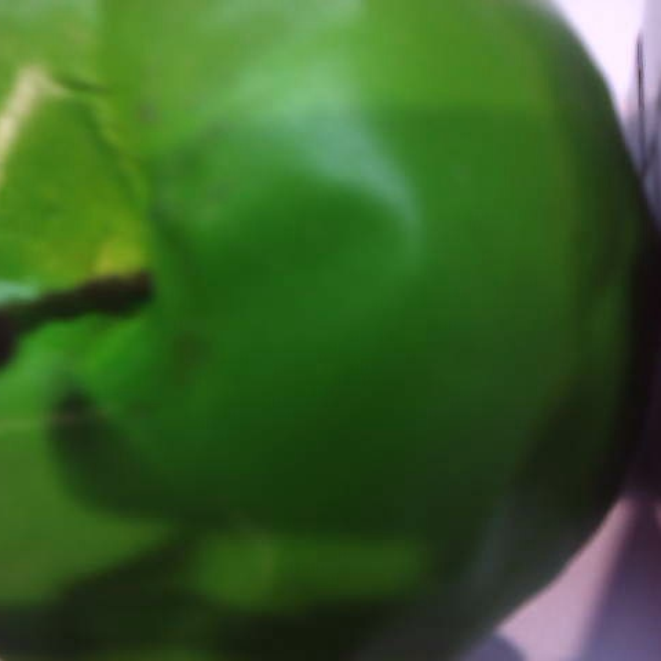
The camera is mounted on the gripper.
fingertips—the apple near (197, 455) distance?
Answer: 57 millimeters
